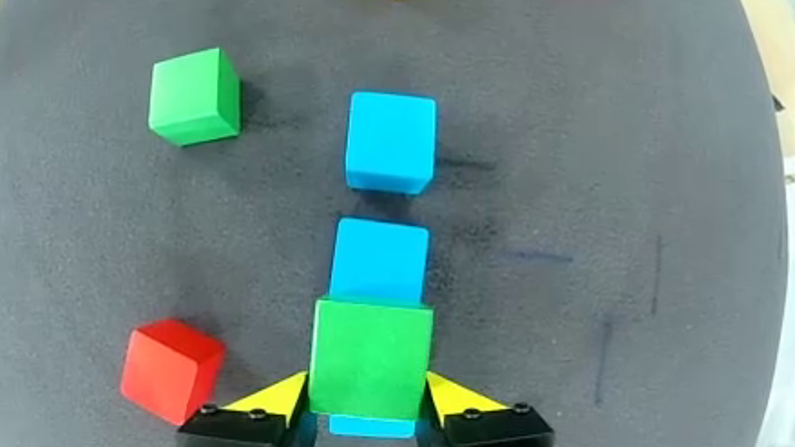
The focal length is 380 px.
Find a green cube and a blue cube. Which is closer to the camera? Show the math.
Green cube: pixel (370, 346), depth ≈ 8.3 cm
Blue cube: pixel (390, 125), depth ≈ 12.4 cm
Depths: 8.3 < 12.4
Closer: green cube
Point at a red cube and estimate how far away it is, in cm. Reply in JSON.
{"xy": [172, 359], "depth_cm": 11.6}
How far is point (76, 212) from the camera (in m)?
0.148
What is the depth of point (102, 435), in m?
0.141
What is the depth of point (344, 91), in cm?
15.3
